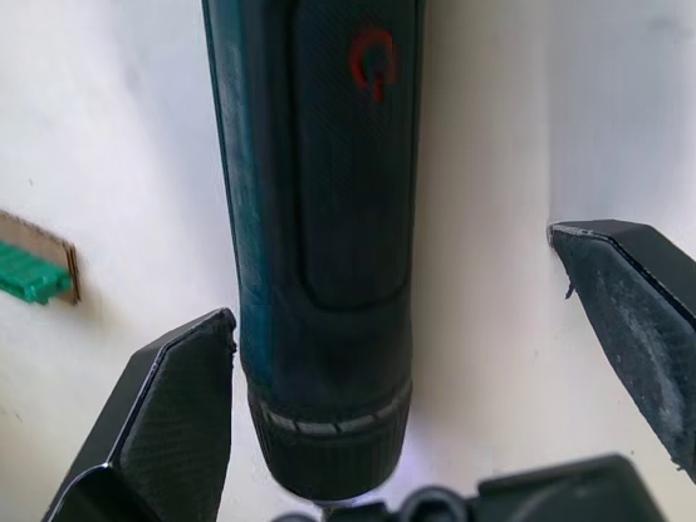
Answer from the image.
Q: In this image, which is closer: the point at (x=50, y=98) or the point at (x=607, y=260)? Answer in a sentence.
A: It's the point at (x=607, y=260).
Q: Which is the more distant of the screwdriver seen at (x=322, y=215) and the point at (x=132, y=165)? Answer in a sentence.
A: The point at (x=132, y=165) is more distant.
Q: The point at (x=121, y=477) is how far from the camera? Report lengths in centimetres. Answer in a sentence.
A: It's 6.3 centimeters away.
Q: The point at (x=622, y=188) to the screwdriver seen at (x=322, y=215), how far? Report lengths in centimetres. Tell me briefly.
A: Roughly 6.0 centimeters.
